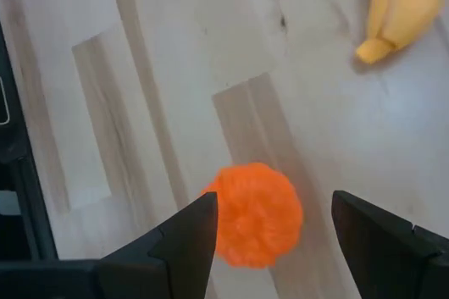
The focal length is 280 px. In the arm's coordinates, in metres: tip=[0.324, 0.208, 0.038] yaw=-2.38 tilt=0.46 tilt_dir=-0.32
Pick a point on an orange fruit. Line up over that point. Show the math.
Orange fruit: pixel (256, 214)
Spot straight below the gripper: (282, 196)
Gap right in the picture: about -0.012 m
Gap up in the picture: about -0.008 m
Picture right, in the arm's axes = (cos(yaw), sin(yaw)) = (cos(-2.38), sin(-2.38)) = (-0.724, -0.690)
Picture up, in the arm's axes = (-sin(yaw), cos(yaw)) = (0.690, -0.724)
Move = gap right * picture right + gap up * picture up = -0.012 * (-0.724, -0.690) + (-0.008) * (0.690, -0.724) = (0.003, 0.014) m
New position = tip + move = (0.324, 0.208) + (0.003, 0.014) = (0.327, 0.222) m
Length of the move = sqrt(0.003^2 + 0.014^2) = 0.014 m
Lined up already (within 0.02 m)? 0.014 < 0.02, so yes
